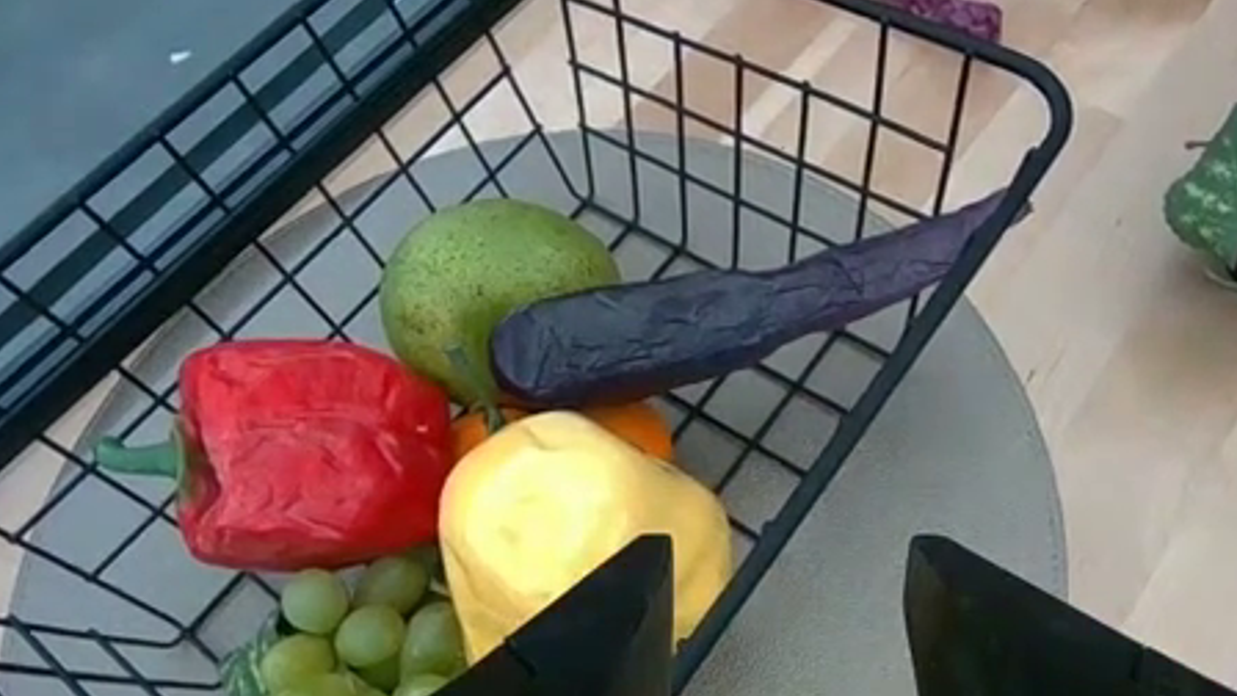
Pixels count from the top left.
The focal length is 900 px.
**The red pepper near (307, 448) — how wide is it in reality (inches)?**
around 2.6 inches

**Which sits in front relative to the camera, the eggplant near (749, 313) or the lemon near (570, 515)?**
the lemon

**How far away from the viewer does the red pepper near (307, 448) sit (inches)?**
around 10.0 inches

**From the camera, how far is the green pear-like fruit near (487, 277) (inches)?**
around 11.4 inches

